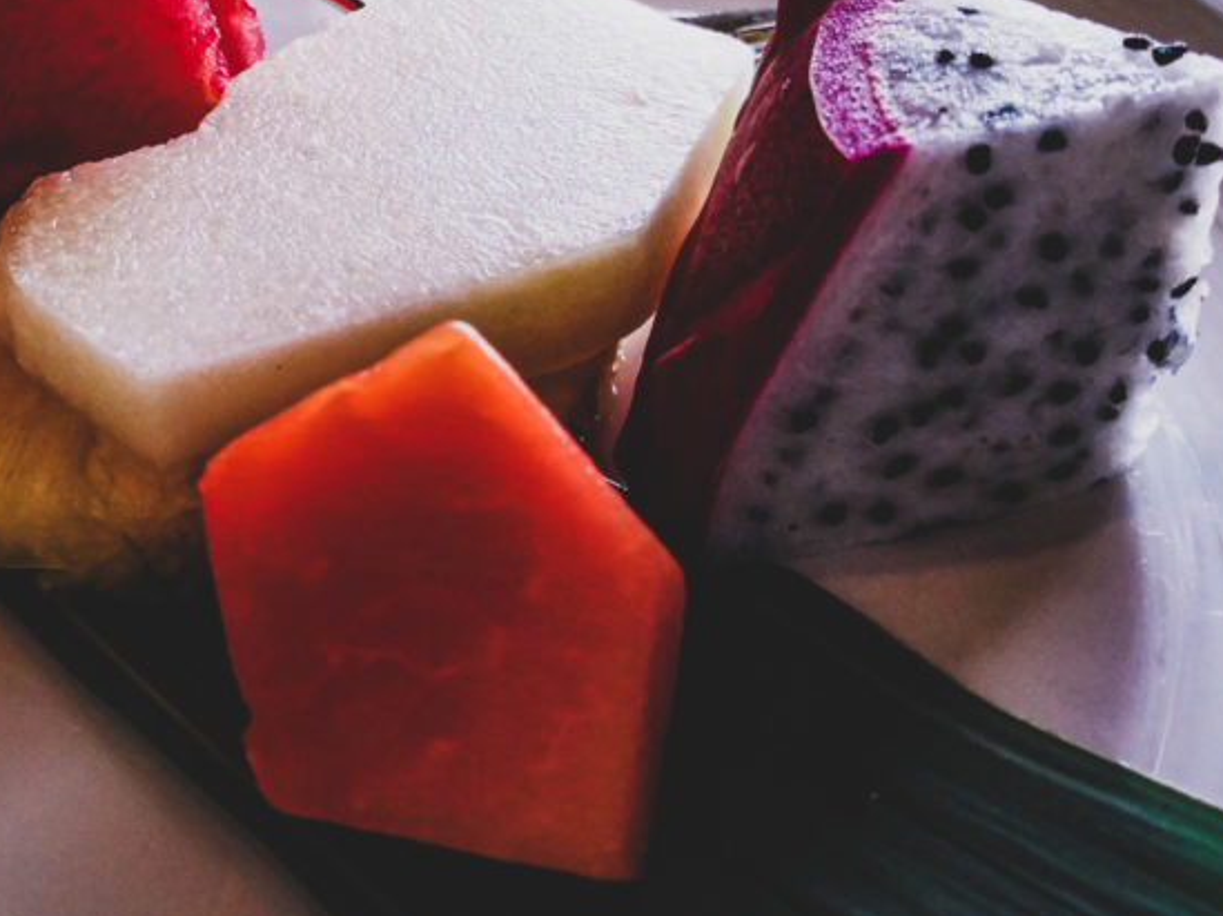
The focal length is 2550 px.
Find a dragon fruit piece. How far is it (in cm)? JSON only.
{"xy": [930, 264], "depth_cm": 20.3}
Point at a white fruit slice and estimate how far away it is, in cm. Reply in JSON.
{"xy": [377, 203], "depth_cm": 21.9}
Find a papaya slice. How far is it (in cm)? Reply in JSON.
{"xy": [446, 616], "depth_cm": 19.3}
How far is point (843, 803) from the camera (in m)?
0.19
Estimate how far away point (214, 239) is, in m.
0.22
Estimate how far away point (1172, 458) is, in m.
0.22
